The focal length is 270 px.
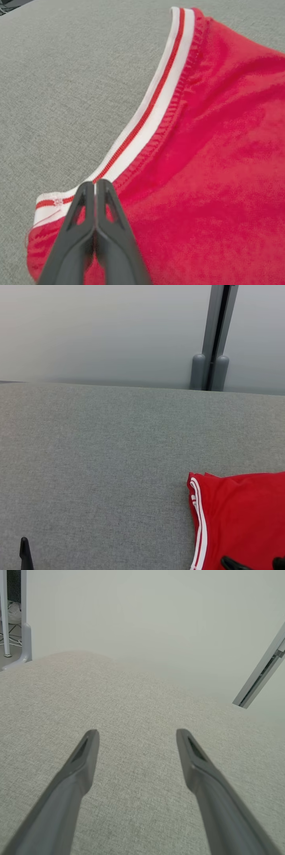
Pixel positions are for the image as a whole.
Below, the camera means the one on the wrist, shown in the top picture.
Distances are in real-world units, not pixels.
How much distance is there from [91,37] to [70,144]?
182 millimetres

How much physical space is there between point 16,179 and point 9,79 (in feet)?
0.455

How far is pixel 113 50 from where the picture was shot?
29.2cm

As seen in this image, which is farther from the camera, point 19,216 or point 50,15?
point 50,15

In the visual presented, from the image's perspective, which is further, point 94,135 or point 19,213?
point 94,135

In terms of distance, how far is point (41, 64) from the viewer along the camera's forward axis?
28.4 centimetres

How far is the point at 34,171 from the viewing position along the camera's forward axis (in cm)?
18.4

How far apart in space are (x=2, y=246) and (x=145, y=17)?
0.320 m

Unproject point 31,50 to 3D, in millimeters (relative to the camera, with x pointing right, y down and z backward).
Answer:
(-135, -113, -312)

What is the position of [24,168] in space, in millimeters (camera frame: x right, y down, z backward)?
(-87, 19, -187)

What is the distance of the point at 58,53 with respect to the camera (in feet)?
0.985

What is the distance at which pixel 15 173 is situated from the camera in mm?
185

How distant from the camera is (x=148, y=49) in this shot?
289 mm

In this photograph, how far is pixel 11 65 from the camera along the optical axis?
29.0 cm

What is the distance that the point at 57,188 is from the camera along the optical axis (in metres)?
0.174

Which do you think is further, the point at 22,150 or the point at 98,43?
the point at 98,43

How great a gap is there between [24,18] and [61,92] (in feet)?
0.847

